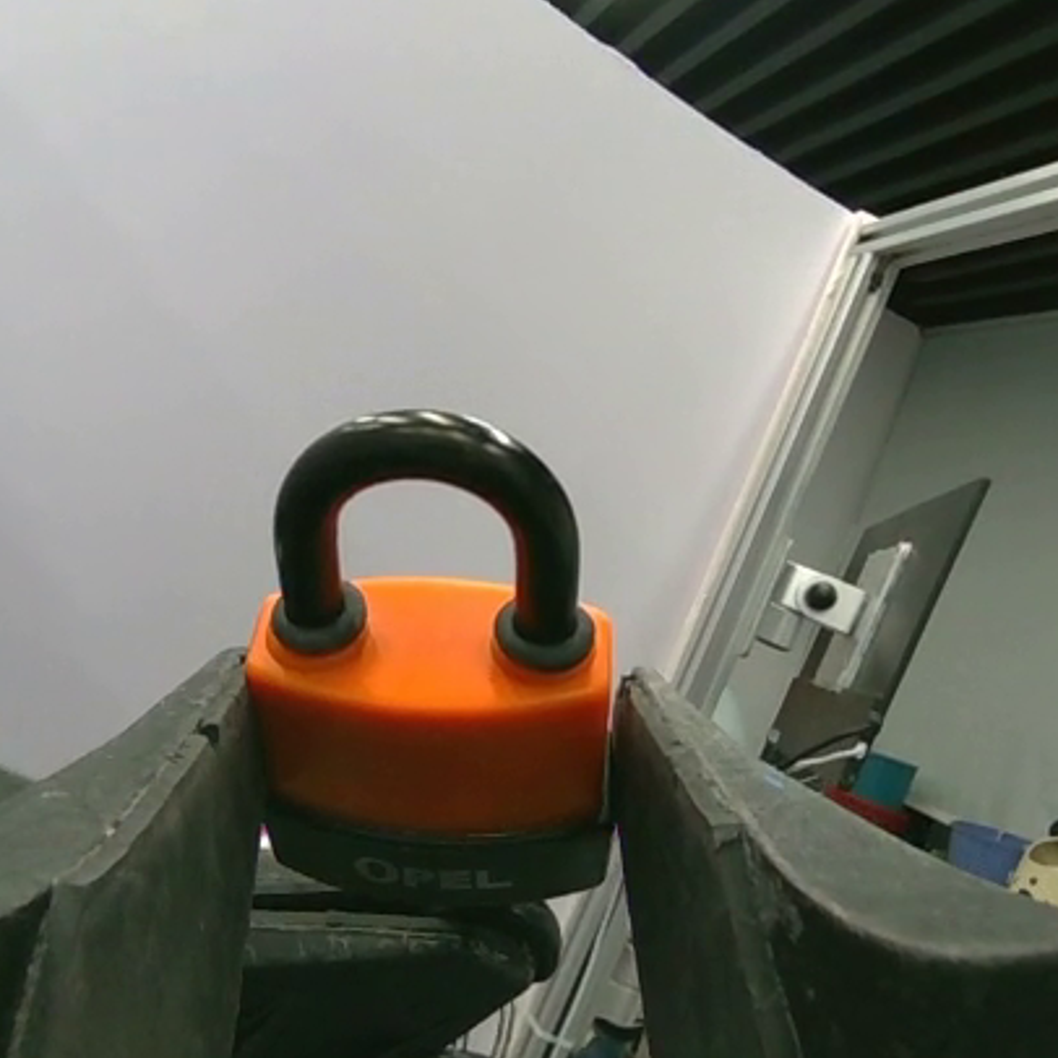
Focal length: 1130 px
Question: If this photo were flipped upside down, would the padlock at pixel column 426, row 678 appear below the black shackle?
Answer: no

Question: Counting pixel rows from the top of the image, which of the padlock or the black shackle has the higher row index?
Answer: the padlock

